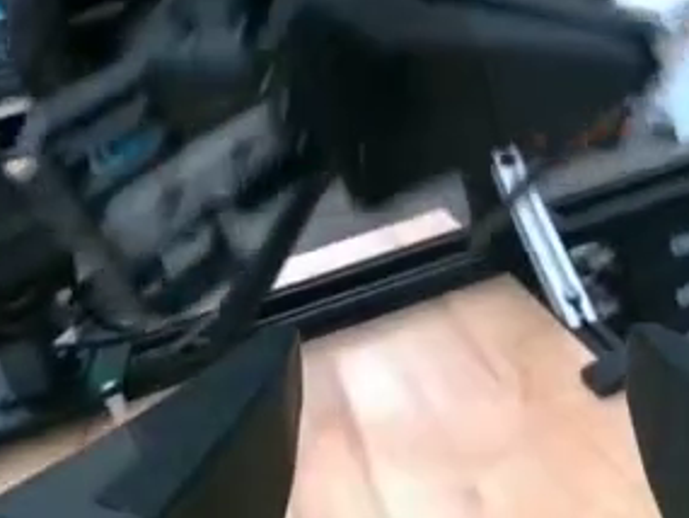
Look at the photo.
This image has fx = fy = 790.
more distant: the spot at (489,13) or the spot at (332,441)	The spot at (332,441)
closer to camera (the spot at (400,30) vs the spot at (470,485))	The spot at (400,30)
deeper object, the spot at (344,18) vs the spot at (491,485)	The spot at (491,485)
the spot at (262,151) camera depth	186 mm
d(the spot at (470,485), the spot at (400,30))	287 mm
